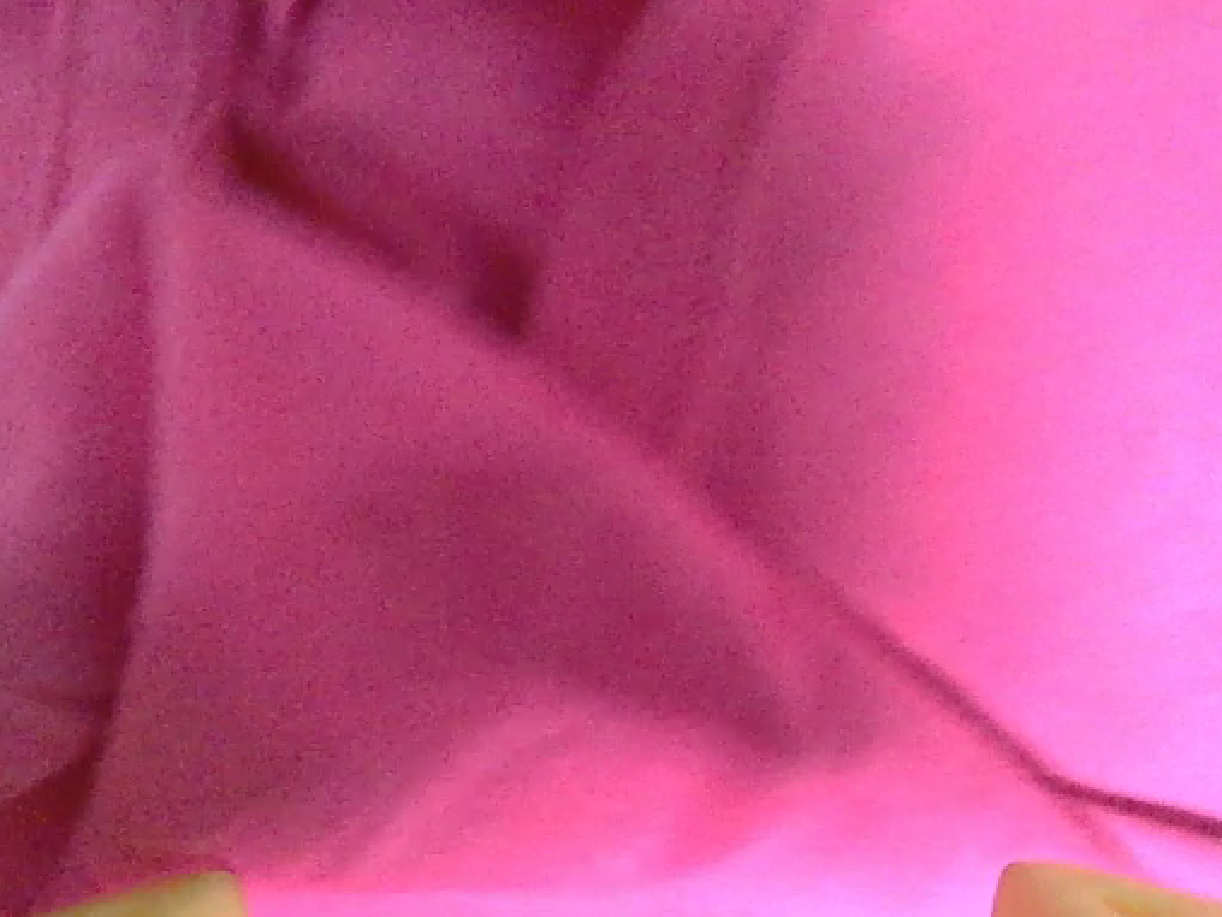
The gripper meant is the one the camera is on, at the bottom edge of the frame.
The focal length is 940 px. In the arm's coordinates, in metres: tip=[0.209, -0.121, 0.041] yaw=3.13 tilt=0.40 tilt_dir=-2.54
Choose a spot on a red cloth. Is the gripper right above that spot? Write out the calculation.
Red cloth: pixel (528, 475)
Where the gripper would land: (573, 835)
Offset right in the image ≈ -0.003 m
Offset up in the image ≈ 0.042 m
Image right, in the arm's axes = (cos(yaw), sin(yaw)) = (cos(3.13), sin(3.13)) = (-1.000, 0.012)
Image up, in the arm's axes = (-sin(yaw), cos(yaw)) = (-0.012, -1.000)
Move = offset right × image right + offset up × image up = -0.003 × (-1.000, 0.012) + 0.042 × (-0.012, -1.000) = (0.002, -0.042) m
Target = tip + move = (0.209, -0.121) + (0.002, -0.042) = (0.211, -0.163) m
Length of the move = √(0.002² + (-0.042)²) = 0.042 m
Lined up (within 0.02 m)? 0.042 ≥ 0.02, so no
